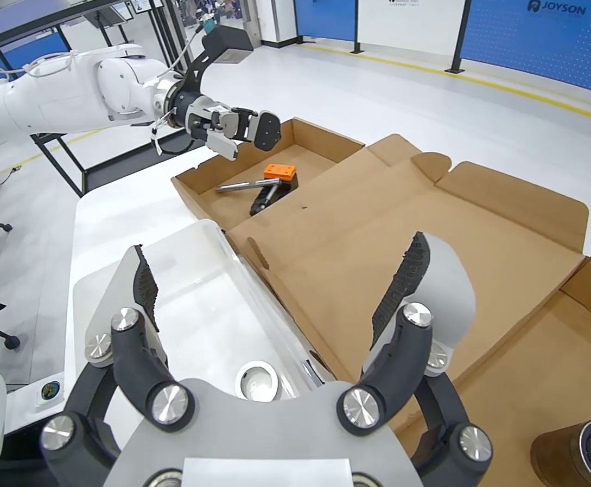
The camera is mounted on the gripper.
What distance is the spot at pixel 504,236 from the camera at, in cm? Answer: 34.1
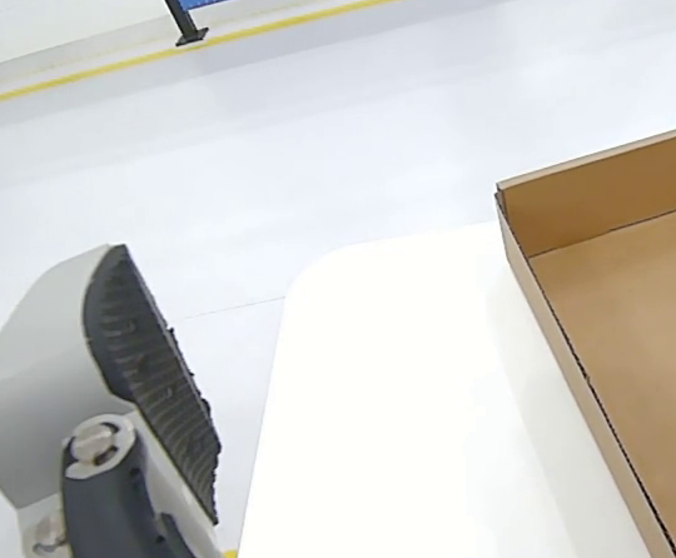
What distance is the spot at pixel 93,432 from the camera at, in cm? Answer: 9.1
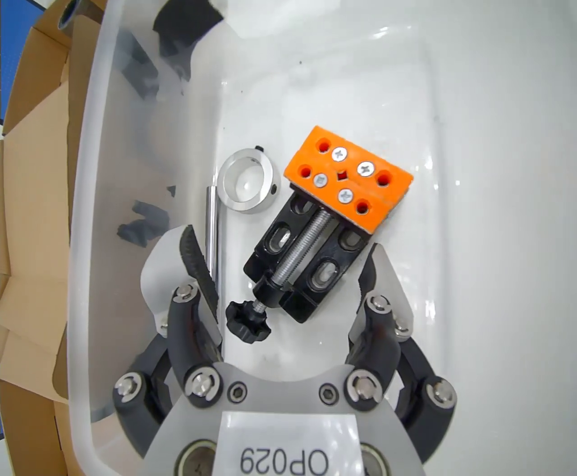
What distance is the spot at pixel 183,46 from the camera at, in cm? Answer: 17.0
